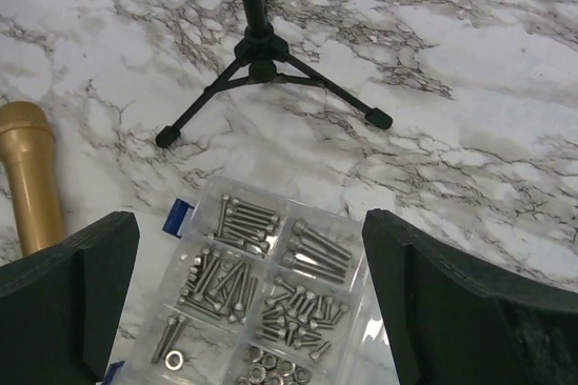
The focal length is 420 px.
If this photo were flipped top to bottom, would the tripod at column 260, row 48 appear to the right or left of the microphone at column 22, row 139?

Right

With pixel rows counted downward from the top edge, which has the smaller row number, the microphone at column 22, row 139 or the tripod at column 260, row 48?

The tripod

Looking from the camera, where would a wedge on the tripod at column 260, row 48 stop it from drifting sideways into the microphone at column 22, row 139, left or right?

Left

